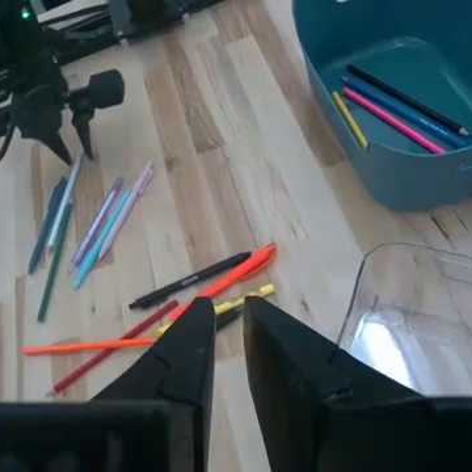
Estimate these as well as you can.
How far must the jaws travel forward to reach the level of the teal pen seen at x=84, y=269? 36.6 cm more.
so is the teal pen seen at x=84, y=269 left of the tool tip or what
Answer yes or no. Yes.
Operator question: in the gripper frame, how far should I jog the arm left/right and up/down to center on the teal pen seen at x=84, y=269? It's 13.2 cm to the left and 15.6 cm down in the gripper's frame.
